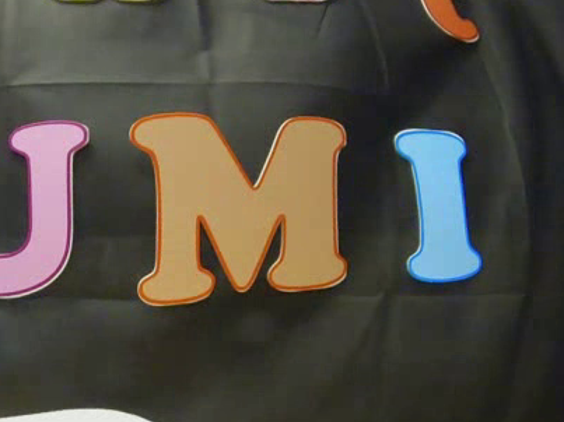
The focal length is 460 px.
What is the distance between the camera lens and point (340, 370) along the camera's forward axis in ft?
2.20

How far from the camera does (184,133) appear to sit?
0.64 m

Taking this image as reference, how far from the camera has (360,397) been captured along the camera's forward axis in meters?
0.68

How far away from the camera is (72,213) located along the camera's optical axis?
0.57 metres

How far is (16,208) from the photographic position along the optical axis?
0.56 metres

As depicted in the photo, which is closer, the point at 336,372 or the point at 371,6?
the point at 336,372

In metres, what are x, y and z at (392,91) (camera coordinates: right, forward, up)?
(0.220, 0.762, 0.236)

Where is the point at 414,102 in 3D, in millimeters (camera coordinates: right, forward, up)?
(266, 774, 219)

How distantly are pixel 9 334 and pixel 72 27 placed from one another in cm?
58.5

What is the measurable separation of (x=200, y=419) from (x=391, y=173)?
0.53 metres

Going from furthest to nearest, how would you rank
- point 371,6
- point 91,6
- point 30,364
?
point 371,6, point 91,6, point 30,364

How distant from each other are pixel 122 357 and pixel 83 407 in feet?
0.37

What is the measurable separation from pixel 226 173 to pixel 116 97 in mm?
211

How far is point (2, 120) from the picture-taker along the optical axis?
0.57 meters

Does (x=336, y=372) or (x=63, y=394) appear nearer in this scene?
(x=63, y=394)

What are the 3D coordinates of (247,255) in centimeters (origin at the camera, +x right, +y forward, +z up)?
(-5.1, 64.2, -7.2)

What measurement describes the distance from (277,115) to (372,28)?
1.030ft

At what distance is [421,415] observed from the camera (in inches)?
27.76

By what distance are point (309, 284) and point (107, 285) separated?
0.995 ft

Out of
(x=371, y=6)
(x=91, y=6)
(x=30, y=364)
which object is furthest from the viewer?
(x=371, y=6)

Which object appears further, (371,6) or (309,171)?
(371,6)

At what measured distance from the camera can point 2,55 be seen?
585 millimetres

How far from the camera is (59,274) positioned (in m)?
0.56
